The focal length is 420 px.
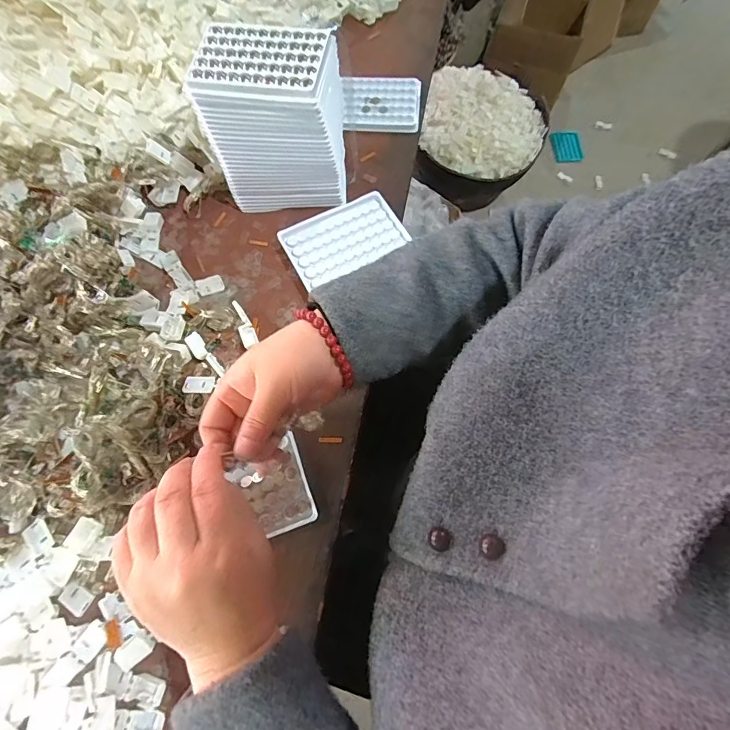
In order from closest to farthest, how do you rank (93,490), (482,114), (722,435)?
1. (722,435)
2. (93,490)
3. (482,114)

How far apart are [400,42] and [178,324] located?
0.532 m

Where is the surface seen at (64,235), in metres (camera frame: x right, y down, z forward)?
(-0.312, -0.135, 0.436)

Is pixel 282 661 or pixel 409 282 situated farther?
pixel 409 282

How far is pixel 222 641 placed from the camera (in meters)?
0.236

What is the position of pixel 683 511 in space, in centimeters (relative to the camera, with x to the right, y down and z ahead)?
(11.5, 5.3, 15.2)

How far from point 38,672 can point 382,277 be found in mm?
417

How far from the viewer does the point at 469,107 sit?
1.228 metres

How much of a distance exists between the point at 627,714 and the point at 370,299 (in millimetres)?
256

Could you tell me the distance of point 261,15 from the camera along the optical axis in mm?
596

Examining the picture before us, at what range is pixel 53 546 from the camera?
36.9 cm

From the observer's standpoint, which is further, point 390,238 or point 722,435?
point 390,238

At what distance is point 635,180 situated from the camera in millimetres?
1585

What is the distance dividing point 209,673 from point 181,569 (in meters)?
0.074

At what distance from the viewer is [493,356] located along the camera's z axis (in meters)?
0.264

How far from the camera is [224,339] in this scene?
0.453m

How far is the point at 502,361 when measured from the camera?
0.260 m

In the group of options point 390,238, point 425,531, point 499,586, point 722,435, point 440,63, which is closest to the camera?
point 722,435

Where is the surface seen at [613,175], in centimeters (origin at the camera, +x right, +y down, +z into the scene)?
(91.1, -69.5, 153.7)

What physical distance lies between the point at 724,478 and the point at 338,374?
0.224m

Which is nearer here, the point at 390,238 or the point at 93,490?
the point at 93,490

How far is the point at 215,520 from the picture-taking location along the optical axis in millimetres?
231

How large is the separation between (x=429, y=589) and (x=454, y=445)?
89mm
